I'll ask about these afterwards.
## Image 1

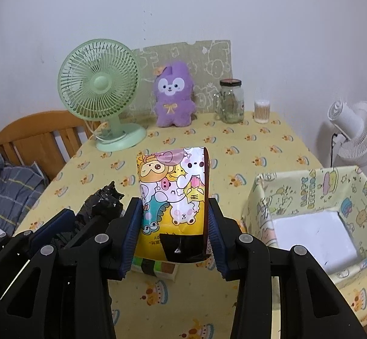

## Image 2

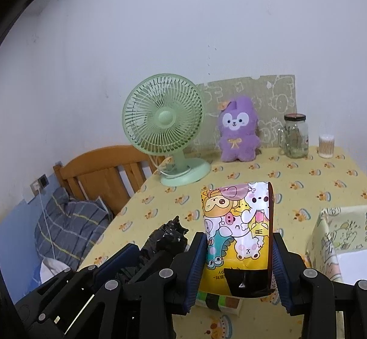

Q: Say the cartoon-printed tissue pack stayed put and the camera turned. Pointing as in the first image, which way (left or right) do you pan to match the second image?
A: Left.
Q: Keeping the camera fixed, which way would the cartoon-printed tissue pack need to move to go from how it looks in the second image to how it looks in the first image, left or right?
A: Left.
